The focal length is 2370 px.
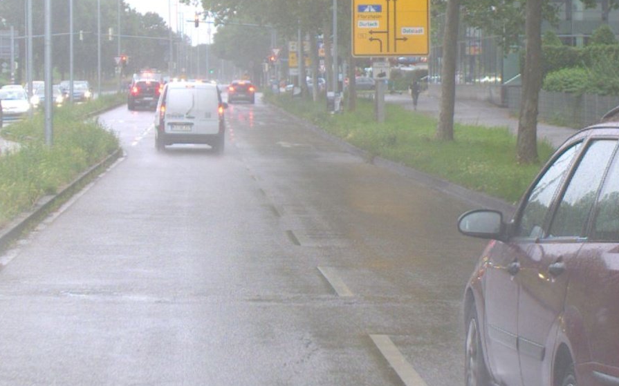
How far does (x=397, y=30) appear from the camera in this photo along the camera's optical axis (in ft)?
258

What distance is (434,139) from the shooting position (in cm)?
5193

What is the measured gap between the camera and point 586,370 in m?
7.71

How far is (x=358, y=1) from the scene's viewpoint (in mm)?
78740

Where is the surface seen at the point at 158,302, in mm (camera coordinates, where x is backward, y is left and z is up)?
(-16964, 1085, -783)

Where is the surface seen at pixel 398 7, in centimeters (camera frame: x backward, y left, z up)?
(-7874, -294, 613)

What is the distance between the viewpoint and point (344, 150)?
260 feet

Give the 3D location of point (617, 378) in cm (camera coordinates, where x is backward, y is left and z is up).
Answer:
(-762, -98, -59)

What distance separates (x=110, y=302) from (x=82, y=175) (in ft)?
59.0

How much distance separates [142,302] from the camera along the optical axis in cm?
1688

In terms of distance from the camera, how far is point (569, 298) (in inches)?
309

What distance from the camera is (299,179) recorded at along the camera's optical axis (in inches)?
3103

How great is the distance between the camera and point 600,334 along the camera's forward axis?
7.22 m
